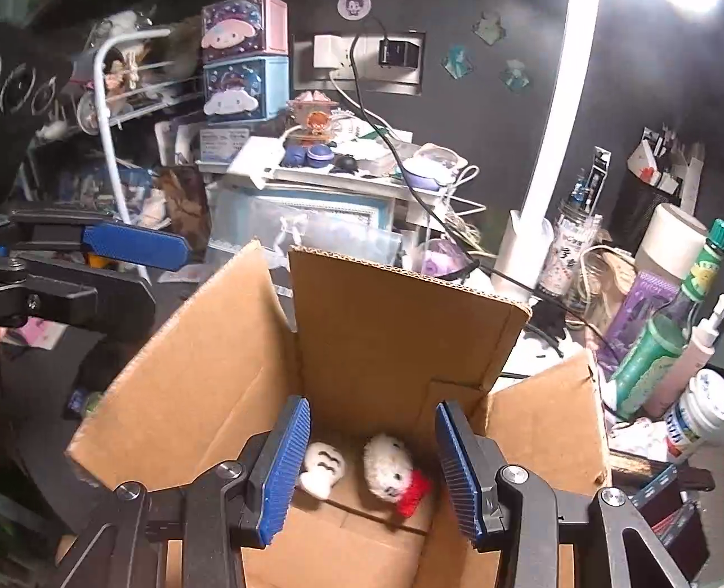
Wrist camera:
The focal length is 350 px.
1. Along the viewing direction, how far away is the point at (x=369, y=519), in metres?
Roughly 0.224 metres
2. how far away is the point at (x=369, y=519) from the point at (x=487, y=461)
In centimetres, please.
Roughly 19.7 centimetres
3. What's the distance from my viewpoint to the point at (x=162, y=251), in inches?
Roughly 6.1 inches
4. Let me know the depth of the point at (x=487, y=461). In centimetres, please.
Roughly 7.7 centimetres
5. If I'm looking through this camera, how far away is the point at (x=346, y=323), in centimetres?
Roughly 20.6 centimetres
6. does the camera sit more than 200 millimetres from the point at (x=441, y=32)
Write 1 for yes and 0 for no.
1
